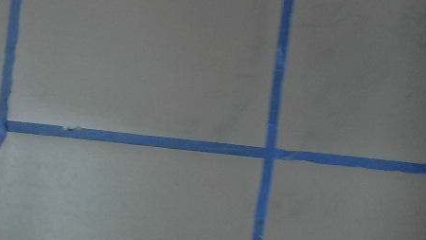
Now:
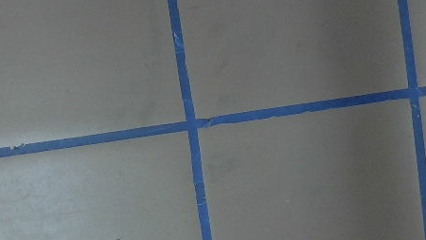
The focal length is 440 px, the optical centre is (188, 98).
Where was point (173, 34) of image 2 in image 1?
[277, 49]
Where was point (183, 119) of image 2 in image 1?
[262, 144]
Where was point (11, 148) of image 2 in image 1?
[64, 128]
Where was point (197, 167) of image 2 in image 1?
[263, 201]
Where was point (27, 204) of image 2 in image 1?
[65, 195]
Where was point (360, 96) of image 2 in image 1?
out of view
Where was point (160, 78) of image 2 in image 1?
[249, 93]
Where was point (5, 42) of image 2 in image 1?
[89, 8]
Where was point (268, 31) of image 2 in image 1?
[380, 73]
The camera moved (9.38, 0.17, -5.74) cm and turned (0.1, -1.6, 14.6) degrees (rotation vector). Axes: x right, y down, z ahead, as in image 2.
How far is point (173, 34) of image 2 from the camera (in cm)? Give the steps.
In image 1: (277, 49)
Lens distortion: small
Corrected for the turn = (277, 49) rotated by (-0.1, 1.6, -14.6) degrees = (274, 27)
Disparity in x = 274 - 173 = 101 px
Pixels from centre = 274 - 188 = 86 px
Depth = (focal length · move right - pixels from centre · move ahead) / disparity = (440 · 9.38 - 86 · (-5.74)) / 101 = (4127.2 - (-493.64)) / 101 = 4620.84 / 101 = 45.8 cm
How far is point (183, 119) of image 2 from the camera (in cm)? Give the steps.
In image 1: (262, 144)
Lens distortion: small
Corrected for the turn = (262, 144) rotated by (-0.1, 1.6, -14.6) degrees = (284, 123)
Disparity in x = 284 - 183 = 101 px
Pixels from centre = 284 - 188 = 96 px
Depth = (focal length · move right - pixels from centre · move ahead) / disparity = (440 · 9.38 - 96 · (-5.74)) / 101 = (4127.2 - (-551.04)) / 101 = 4678.24 / 101 = 46.3 cm
